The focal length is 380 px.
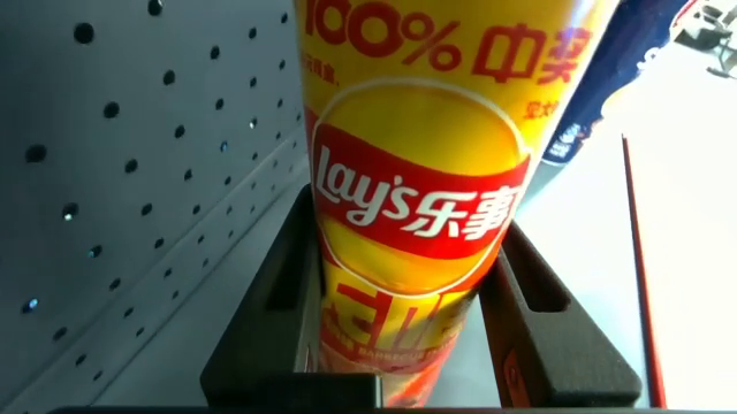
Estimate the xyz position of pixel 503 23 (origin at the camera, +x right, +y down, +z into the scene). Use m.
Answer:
(0.018, -0.025, 0.048)

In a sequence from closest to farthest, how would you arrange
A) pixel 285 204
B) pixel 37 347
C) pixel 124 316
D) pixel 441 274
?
pixel 441 274
pixel 37 347
pixel 124 316
pixel 285 204

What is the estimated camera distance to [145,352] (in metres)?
0.194

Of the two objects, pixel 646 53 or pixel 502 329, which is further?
pixel 646 53

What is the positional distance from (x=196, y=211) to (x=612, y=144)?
0.448m

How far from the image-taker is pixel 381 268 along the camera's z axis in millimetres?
78

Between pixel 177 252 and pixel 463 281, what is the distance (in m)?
0.164

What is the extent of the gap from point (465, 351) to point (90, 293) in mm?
196

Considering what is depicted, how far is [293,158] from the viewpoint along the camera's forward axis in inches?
10.80

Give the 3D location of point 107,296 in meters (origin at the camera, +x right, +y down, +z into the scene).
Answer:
(-0.112, 0.036, 0.164)

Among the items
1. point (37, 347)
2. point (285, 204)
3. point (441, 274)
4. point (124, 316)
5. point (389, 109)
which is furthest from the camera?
point (285, 204)

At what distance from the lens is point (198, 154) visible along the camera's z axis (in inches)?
7.11

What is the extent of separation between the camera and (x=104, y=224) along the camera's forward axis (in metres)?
0.147

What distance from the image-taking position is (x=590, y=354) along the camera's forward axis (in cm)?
6.6

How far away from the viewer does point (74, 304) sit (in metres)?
0.150

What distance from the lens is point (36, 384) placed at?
0.486ft

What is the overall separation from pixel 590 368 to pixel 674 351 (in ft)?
0.911

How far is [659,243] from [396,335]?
35.2 cm

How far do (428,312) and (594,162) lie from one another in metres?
0.394

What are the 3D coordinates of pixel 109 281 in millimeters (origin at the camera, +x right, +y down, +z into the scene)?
(-110, 29, 162)

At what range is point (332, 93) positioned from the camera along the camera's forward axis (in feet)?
0.201

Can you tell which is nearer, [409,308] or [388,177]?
[388,177]
